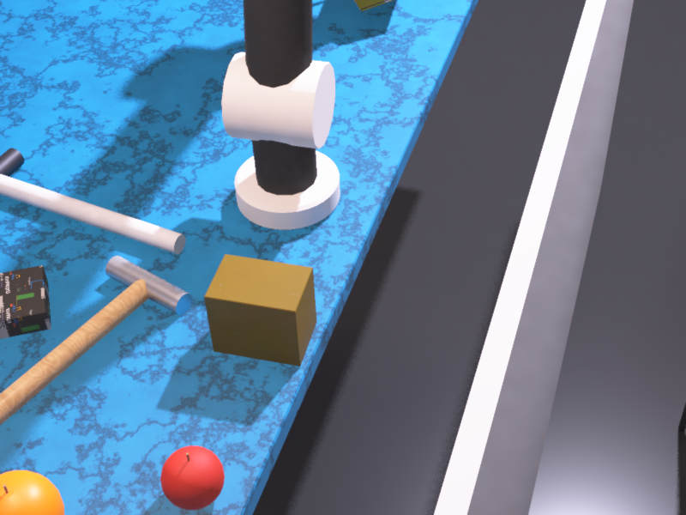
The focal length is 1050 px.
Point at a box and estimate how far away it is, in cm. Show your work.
Pixel: (261, 309)
Edge pixels: (253, 358), (268, 261)
Size in pixels = √((268 − 253)² + (358 − 261)²) = 98 px
Actual size ≈ 10.6 cm
Distance = focal length × actual size / size in pixels = 1050 × 10.6 / 98 = 113.6 cm
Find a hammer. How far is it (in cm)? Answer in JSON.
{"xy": [95, 330], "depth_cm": 114.1}
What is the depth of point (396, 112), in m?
1.46
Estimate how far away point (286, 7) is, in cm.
112.8
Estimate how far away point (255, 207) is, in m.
1.27
